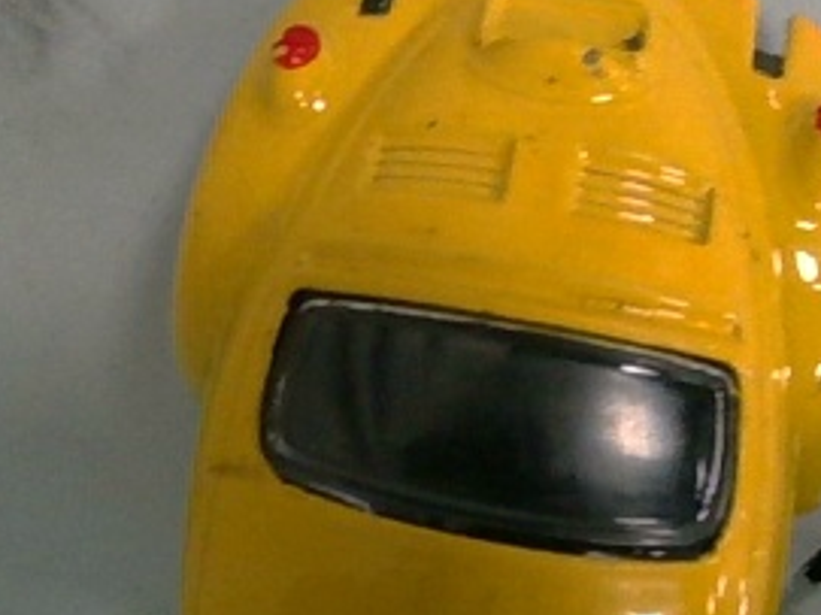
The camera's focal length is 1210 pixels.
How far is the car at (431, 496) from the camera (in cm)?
7.3
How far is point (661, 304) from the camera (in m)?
0.07
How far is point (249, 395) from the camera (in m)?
0.07
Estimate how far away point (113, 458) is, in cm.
11.7
